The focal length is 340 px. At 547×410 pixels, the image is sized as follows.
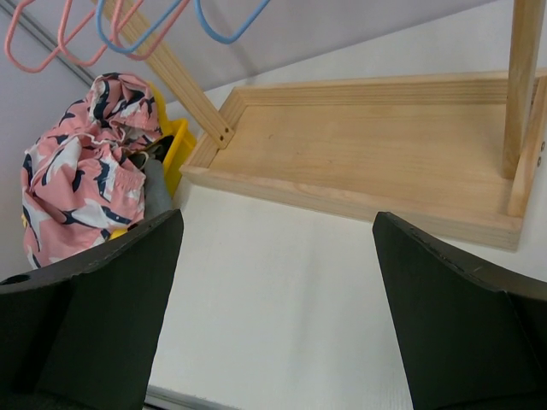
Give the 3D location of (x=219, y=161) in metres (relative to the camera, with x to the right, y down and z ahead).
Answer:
(-0.114, -0.097, 0.667)

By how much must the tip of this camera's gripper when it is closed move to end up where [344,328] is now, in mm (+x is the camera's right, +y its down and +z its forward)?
(80, 120, 238)

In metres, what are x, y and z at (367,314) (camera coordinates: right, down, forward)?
(0.105, 0.119, 0.382)

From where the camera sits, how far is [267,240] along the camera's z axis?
0.52m

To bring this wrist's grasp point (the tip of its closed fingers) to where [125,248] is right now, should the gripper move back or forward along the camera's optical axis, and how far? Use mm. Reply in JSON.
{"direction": "back", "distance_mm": 44}

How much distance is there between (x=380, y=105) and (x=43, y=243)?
643 millimetres

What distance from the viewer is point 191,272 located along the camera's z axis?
1.826 feet

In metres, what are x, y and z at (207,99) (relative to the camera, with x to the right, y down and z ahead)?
(-0.125, -0.202, 0.605)

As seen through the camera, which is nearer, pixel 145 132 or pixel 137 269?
pixel 137 269

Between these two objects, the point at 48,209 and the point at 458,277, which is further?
the point at 48,209

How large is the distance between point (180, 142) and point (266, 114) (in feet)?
0.62

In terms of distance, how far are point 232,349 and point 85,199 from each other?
1.287ft

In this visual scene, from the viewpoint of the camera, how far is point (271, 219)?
21.31 inches

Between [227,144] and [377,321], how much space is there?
17.97 inches

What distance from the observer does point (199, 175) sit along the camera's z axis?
24.59 inches

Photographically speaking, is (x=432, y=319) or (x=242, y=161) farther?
(x=242, y=161)

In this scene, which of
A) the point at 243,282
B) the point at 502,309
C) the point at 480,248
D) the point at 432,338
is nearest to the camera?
the point at 502,309

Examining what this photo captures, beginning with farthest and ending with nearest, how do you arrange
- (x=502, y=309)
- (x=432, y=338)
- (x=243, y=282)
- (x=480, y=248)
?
(x=243, y=282), (x=480, y=248), (x=432, y=338), (x=502, y=309)

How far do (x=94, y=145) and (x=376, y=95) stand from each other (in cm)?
50.9

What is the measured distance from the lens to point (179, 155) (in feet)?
2.31

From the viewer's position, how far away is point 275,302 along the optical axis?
17.73 inches

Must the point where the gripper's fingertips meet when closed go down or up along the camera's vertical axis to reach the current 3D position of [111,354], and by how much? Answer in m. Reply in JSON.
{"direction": "down", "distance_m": 0.024}

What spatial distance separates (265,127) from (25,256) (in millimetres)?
658

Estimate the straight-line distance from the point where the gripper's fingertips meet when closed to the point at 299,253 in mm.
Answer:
330

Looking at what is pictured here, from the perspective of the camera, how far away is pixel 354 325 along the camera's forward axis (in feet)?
1.26

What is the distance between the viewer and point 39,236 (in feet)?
2.00

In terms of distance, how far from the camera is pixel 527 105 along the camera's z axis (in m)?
0.30
